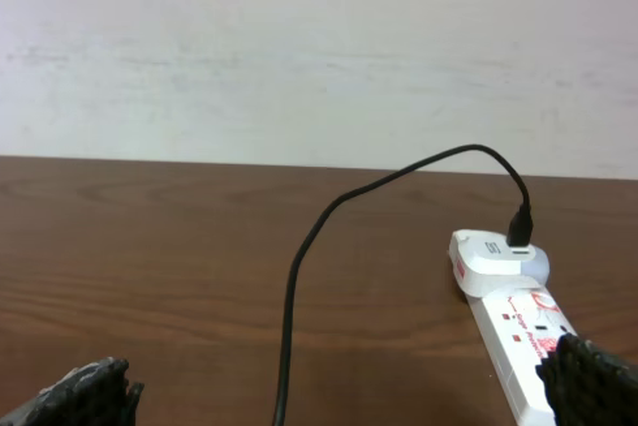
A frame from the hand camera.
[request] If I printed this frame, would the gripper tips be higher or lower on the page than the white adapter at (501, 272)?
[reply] In the frame, the gripper tips appear lower than the white adapter at (501, 272).
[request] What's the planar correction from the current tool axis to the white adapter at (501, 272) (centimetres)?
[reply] Move the gripper 13.7 cm to the right and 9.2 cm down.
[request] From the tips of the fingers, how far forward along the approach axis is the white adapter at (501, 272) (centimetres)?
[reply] The white adapter at (501, 272): 21.3 cm.
